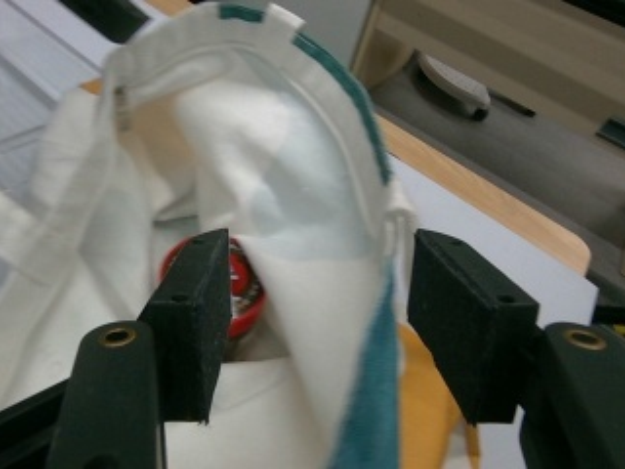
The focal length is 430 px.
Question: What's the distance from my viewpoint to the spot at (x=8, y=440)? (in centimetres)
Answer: About 5.7 centimetres

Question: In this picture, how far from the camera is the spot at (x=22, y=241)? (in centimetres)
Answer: About 22.0 centimetres

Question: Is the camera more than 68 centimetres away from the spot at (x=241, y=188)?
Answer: No

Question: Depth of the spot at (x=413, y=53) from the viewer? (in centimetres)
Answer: About 206.5 centimetres

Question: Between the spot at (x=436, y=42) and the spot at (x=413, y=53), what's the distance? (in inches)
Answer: About 27.1 inches

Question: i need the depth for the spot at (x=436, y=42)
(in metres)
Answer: About 1.422 metres

